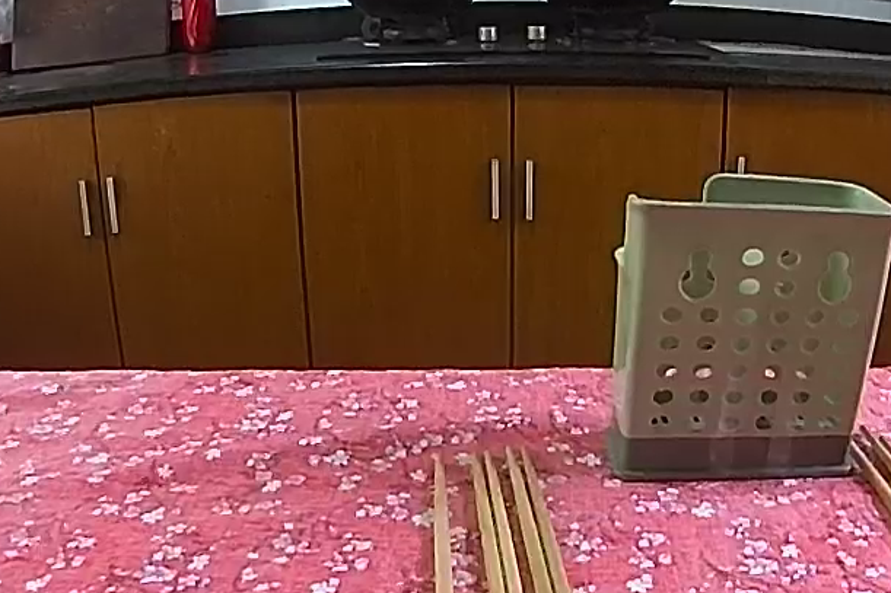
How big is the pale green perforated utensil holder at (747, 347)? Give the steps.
Real size ≈ 15.9 cm
Edge pixels: (747, 479), (762, 176)
Size in pixels = √((762 − 747)² + (479 − 176)²) = 303 px
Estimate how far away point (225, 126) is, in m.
1.538
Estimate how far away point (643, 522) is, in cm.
41.2
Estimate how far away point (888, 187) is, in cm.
156.8
